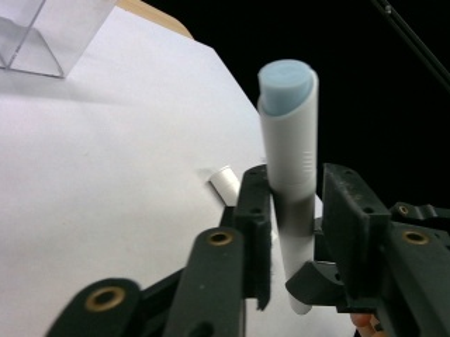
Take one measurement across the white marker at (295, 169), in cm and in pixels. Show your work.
Physical span ≈ 1.4 cm
Endpoints: (267, 169), (315, 169)
Span in the image = 315 − 267 = 48 px
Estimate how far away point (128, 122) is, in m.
0.275
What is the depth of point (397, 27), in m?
0.980
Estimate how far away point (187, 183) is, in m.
0.287
